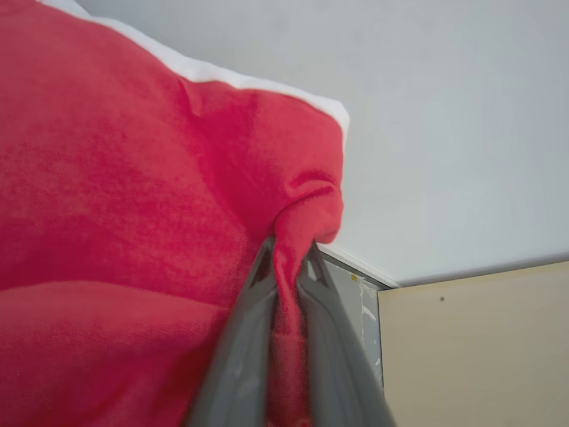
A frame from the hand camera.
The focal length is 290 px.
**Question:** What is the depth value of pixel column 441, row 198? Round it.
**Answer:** Approx. 49cm

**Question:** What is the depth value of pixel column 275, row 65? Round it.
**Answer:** Approx. 35cm

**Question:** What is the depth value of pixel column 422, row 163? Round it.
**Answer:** Approx. 44cm

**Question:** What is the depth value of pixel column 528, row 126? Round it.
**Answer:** Approx. 36cm

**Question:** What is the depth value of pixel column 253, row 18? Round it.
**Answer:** Approx. 31cm

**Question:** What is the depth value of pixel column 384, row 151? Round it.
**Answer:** Approx. 43cm

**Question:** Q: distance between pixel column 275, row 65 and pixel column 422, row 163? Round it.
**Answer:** Approx. 26cm

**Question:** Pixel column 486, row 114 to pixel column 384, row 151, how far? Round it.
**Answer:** Approx. 13cm

